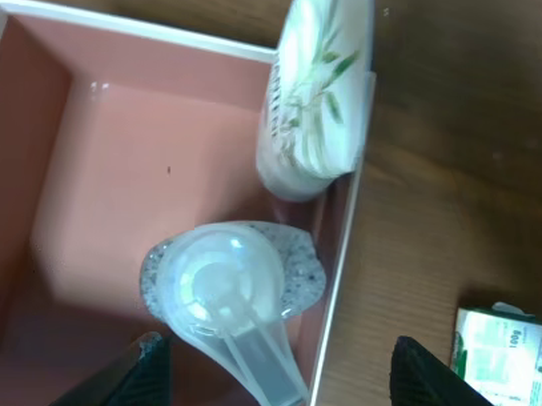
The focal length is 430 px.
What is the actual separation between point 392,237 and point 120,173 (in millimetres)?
187

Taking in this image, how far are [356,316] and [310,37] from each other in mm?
206

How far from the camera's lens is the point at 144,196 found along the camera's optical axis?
28.8cm

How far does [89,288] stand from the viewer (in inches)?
11.02

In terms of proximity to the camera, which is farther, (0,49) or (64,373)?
(64,373)

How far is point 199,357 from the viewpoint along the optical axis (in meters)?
0.28

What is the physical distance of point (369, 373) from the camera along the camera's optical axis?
0.913ft

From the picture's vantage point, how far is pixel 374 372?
0.913ft

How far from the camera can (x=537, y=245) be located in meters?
0.29

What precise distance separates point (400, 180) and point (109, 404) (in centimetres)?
25.8

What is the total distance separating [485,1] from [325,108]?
0.29 meters

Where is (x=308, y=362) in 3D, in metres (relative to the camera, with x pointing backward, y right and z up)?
(-0.210, 0.018, -0.079)

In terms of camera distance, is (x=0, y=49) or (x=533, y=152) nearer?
(x=0, y=49)

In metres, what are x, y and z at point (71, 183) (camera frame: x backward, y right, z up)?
(-0.288, -0.133, 0.013)

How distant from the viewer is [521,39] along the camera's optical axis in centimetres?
30.9

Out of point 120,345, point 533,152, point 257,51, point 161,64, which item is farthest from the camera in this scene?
point 533,152

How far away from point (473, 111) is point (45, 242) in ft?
1.00

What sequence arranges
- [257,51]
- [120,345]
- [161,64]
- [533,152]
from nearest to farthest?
[257,51]
[161,64]
[120,345]
[533,152]

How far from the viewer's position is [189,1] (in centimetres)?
30.7

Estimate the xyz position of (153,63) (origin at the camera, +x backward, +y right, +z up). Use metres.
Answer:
(-0.248, -0.067, 0.079)

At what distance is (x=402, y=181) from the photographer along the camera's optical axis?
29.5 cm

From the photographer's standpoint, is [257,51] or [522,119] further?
[522,119]

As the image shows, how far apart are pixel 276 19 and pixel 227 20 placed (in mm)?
35
